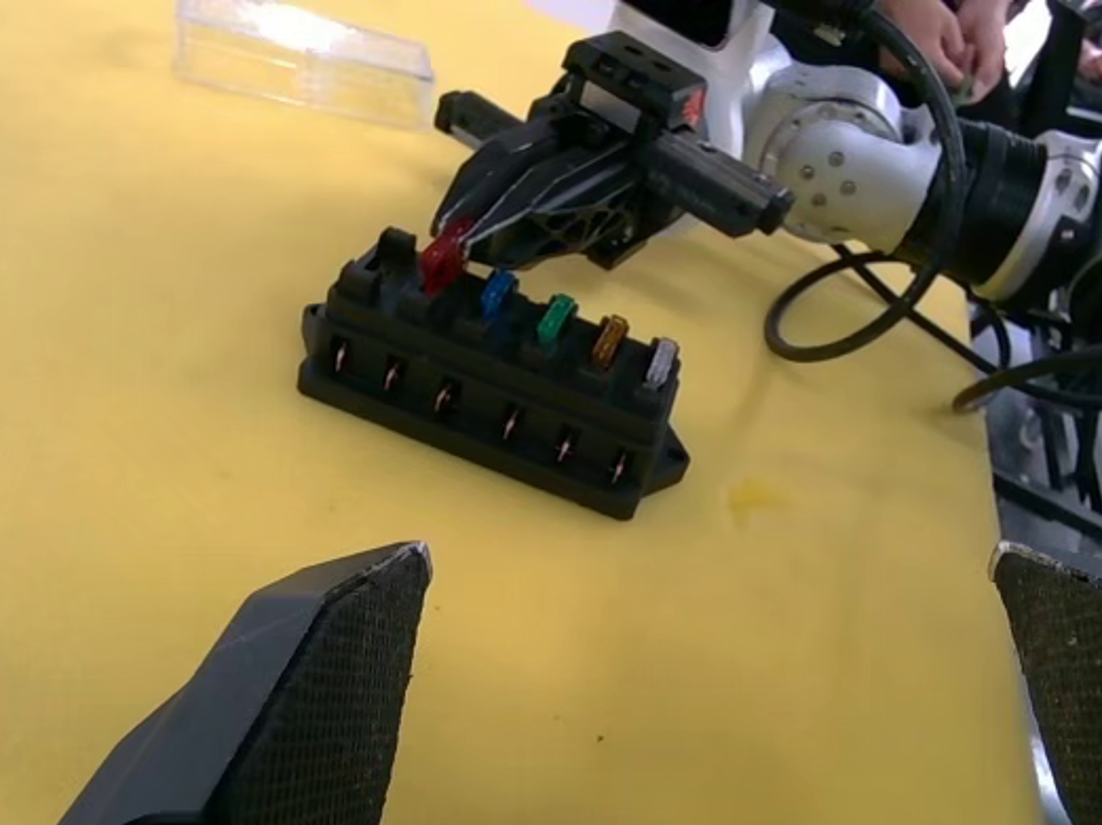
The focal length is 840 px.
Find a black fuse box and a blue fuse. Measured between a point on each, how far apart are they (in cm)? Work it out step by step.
Black fuse box: pixel (522, 406), depth: about 21.7 cm
Blue fuse: pixel (499, 285), depth: about 22.2 cm
Gap in the image plane: about 3.4 cm
Depth gap = 22.2 - 21.7 = 0.5 cm
Total distance = sqrt(gap in the image plane^2 + depth gap^2) = sqrt(3.4^2 + 0.5^2) = 3.4 cm
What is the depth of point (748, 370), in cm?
31.0
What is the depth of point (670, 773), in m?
0.18
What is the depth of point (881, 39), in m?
0.26
